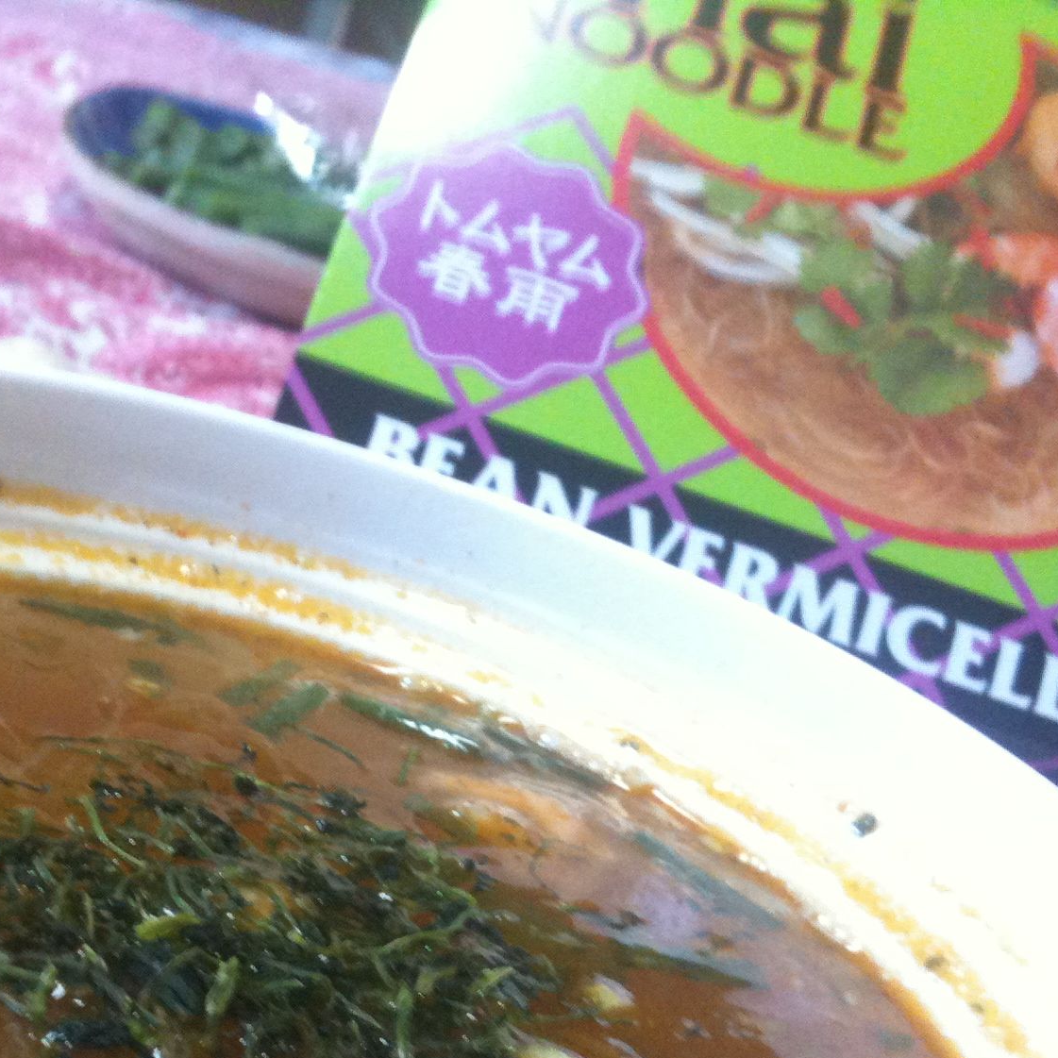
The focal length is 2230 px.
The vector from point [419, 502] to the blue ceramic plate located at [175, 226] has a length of 6 in.
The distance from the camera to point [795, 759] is 13 in.
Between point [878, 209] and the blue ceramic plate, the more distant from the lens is the blue ceramic plate.
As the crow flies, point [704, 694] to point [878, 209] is 4 in.
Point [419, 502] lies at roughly 14 in from the camera.
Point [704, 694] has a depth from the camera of 14 in.
